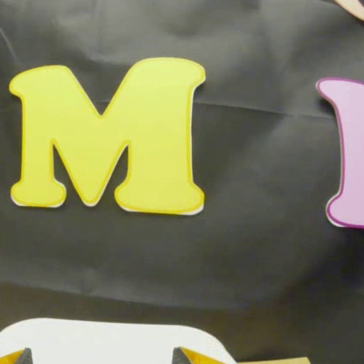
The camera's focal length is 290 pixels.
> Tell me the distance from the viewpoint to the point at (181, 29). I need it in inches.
17.2 inches.
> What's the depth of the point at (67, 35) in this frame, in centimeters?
43.1 centimeters.
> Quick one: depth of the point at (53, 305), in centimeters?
44.2 centimeters.
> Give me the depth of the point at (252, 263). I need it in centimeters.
43.5 centimeters.
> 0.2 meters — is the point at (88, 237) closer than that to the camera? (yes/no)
No.
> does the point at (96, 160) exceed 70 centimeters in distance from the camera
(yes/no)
No.
